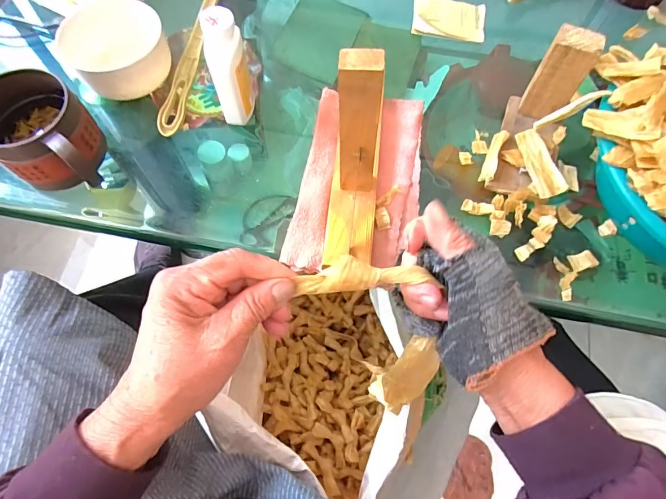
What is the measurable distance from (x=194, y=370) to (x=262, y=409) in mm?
471

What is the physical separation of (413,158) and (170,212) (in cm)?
48.5

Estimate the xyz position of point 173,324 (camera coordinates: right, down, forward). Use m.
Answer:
(-0.087, 0.041, 0.223)

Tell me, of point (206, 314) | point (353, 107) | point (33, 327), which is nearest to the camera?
point (206, 314)

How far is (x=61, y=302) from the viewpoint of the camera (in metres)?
0.420

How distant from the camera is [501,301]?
0.240 metres

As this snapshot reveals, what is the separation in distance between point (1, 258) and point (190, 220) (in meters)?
0.461

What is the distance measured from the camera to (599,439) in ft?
0.774

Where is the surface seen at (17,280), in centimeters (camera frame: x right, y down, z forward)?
(-31.6, 3.1, 41.1)

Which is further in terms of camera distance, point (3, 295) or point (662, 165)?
point (3, 295)

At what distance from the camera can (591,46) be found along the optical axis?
0.385 metres

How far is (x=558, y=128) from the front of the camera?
1.480 feet

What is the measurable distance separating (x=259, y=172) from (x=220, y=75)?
0.393m

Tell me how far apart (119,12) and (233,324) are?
1.559 feet

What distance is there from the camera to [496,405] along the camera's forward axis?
264 mm

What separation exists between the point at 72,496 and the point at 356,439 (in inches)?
19.73

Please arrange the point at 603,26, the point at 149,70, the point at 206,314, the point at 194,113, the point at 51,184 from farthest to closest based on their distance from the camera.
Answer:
1. the point at 194,113
2. the point at 603,26
3. the point at 149,70
4. the point at 51,184
5. the point at 206,314

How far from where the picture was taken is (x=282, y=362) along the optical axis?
688 mm

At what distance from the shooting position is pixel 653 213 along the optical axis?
34.0 centimetres

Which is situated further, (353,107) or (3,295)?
(3,295)

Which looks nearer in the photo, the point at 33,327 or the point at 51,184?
the point at 33,327

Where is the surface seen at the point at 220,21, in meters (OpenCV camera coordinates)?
(-0.103, -0.209, 0.376)

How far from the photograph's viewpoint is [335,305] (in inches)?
29.35
